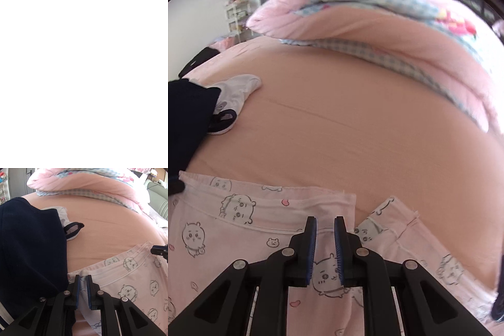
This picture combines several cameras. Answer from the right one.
Tell me the distance from the viewpoint to the spot at x=418, y=90. Give it in inches. Tell me briefly.
Roughly 11.9 inches.

which is deeper the peach bed sheet near x=352, y=124 or the spot at x=393, y=88
Answer in a sentence.
I'd go with the spot at x=393, y=88.

How far is the peach bed sheet near x=352, y=124 from the spot at x=295, y=254 (inches)? Tell me briefly.
~7.1 inches

